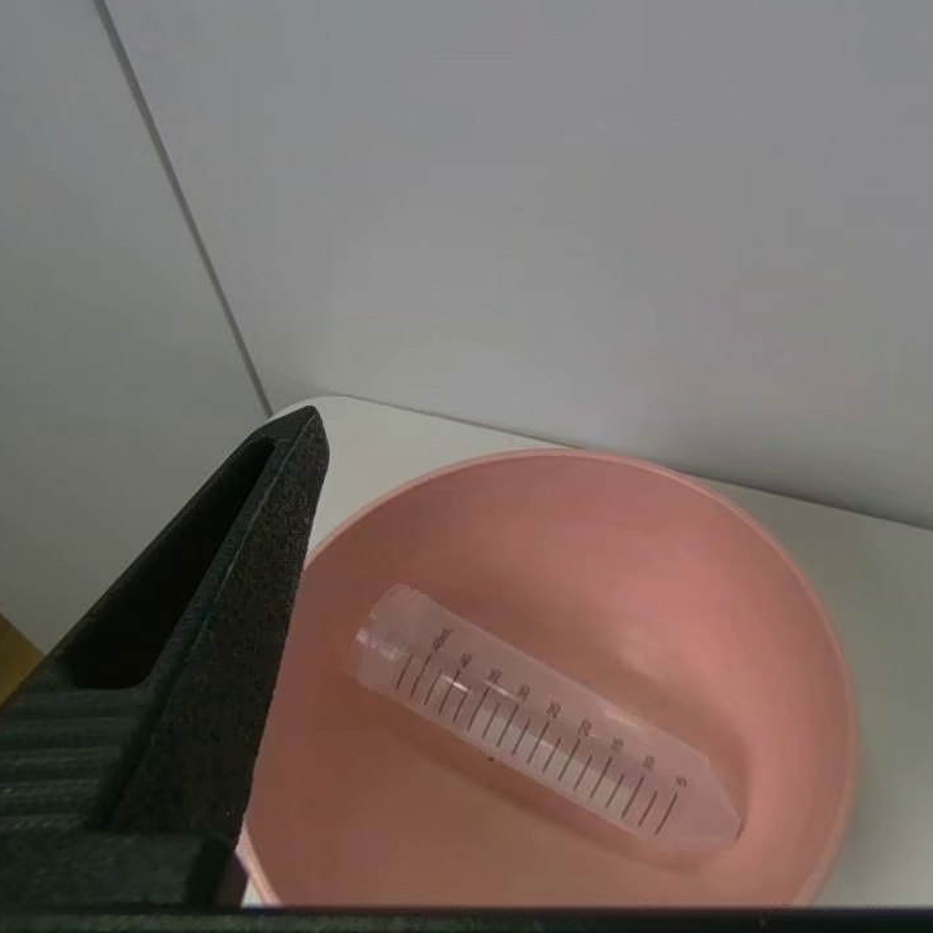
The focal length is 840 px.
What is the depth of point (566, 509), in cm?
26.4
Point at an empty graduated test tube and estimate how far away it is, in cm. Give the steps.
Location: (544, 727)
Edge pixels: (364, 623), (736, 835)
Span in the image = √((736 − 364)² + (835 − 623)²) = 428 px
Real span ≈ 12.0 cm
Depth = focal length × real span / span in the image = 840 × 12.0 / 428 = 23.6 cm
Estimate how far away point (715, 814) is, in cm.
22.8
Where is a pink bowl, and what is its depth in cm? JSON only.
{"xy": [804, 622], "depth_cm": 22.7}
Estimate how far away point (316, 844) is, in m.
0.20
